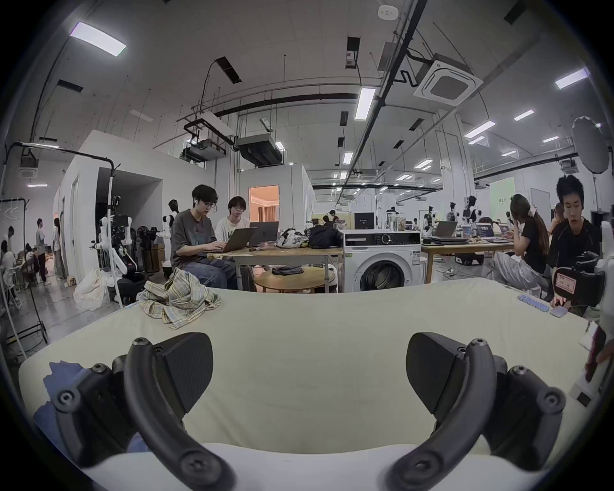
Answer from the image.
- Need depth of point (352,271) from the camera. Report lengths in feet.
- roughly 4.0ft
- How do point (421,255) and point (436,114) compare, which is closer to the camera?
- point (421,255)
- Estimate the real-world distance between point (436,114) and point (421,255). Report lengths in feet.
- roughly 22.4ft
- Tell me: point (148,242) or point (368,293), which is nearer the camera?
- point (368,293)
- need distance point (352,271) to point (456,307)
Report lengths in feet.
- roughly 2.4ft
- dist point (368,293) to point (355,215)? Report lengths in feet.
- roughly 22.0ft
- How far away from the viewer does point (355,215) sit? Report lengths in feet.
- roughly 23.5ft
